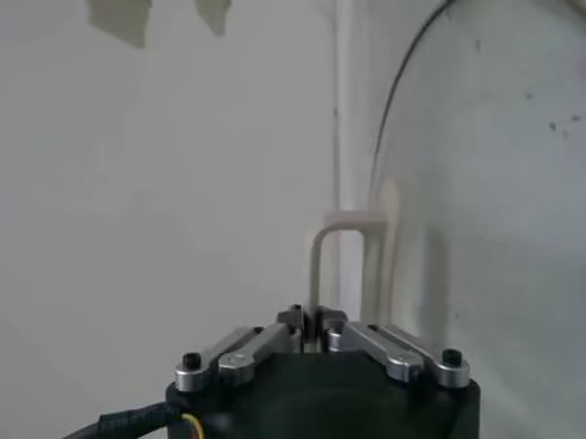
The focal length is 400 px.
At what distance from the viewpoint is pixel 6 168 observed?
557mm

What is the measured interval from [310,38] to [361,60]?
184mm

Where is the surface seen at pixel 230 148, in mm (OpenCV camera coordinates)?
(-89, -101, 565)

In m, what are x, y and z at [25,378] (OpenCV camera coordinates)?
(-0.427, 0.254, 0.610)

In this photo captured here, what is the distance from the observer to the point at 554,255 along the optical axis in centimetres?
13.4

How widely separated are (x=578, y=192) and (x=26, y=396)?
0.771m

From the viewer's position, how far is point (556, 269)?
0.133m

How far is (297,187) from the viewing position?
22.73 inches

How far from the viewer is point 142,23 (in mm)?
533

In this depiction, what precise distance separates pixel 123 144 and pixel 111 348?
31.5 centimetres

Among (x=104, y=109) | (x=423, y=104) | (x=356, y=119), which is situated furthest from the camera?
(x=104, y=109)

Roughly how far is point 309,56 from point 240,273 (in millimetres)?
327

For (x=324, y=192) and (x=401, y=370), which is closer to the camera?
(x=401, y=370)

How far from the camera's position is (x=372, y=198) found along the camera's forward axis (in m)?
0.366

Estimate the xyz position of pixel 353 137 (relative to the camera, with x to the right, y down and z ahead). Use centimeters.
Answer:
(6.7, -9.0, 43.7)

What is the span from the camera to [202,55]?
54.4 centimetres

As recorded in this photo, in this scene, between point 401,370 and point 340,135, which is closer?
point 401,370

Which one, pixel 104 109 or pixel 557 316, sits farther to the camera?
pixel 104 109

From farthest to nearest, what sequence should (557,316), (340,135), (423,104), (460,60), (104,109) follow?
(104,109) → (340,135) → (423,104) → (460,60) → (557,316)

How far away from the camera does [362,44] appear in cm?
38.3

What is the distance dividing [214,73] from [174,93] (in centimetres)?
6.2

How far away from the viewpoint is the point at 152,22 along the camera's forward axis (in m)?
0.534

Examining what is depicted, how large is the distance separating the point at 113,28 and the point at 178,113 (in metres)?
0.140
